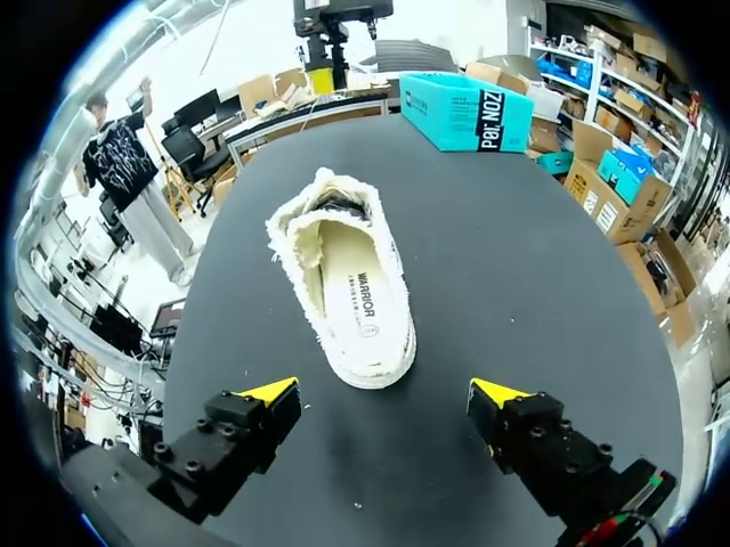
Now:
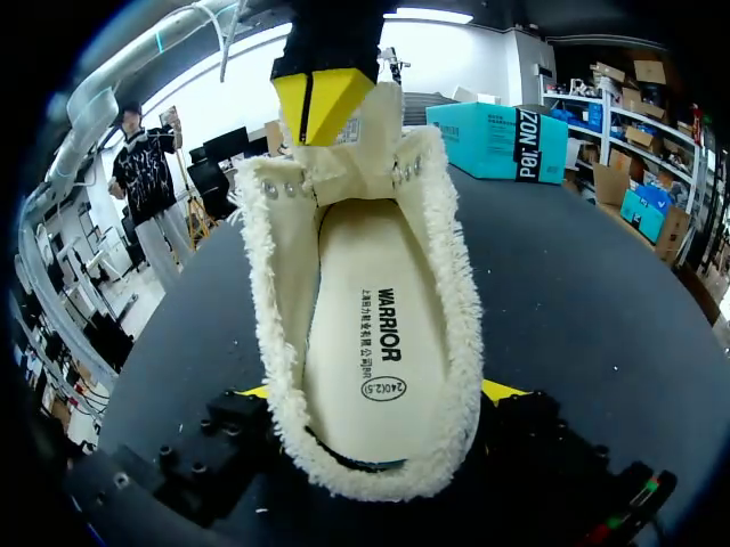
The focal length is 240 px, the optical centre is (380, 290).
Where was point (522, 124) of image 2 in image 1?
[486, 103]
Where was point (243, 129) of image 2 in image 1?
[214, 91]
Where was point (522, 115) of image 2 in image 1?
[486, 95]
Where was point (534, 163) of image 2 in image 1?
[496, 136]
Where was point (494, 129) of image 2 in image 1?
[457, 109]
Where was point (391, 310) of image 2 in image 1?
[367, 287]
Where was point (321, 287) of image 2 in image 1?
[325, 272]
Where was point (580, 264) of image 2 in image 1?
[508, 240]
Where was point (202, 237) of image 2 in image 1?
[182, 203]
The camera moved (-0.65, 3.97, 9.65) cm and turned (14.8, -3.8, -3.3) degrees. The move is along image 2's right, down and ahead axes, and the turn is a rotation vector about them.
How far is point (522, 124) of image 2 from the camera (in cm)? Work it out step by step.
Match in image 1: (486, 103)
Lens distortion: too large to triangulate
Depth ≈ 29.3 cm
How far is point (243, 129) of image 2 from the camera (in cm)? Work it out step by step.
Match in image 1: (214, 91)
Lens distortion: too large to triangulate
Depth ≈ 212.2 cm
